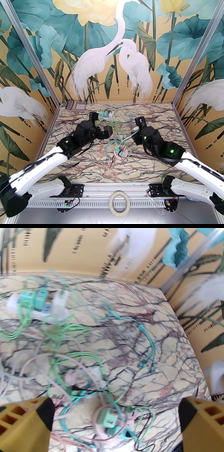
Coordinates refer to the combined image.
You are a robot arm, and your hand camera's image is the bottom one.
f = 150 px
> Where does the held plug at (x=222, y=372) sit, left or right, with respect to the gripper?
right
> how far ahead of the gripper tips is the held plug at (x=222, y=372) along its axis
approximately 51 mm
